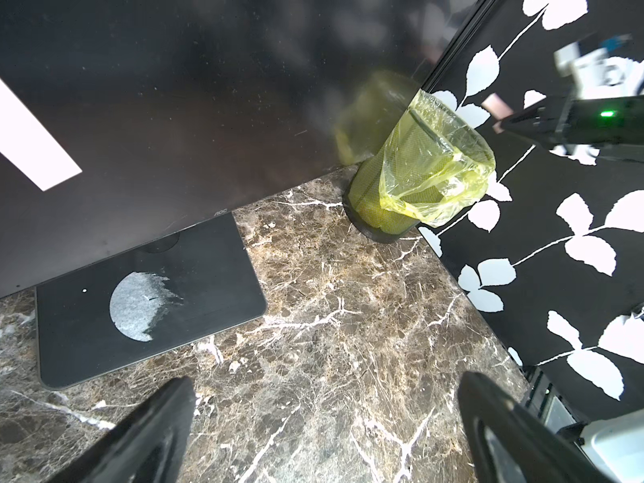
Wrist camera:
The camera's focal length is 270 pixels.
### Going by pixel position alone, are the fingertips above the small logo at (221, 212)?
No.

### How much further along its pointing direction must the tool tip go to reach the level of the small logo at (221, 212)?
The small logo at (221, 212) is 19.9 cm ahead.

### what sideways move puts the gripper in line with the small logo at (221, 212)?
From here, 10.4 cm to the left.

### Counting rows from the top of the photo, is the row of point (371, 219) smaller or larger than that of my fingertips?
The row number is smaller for point (371, 219).

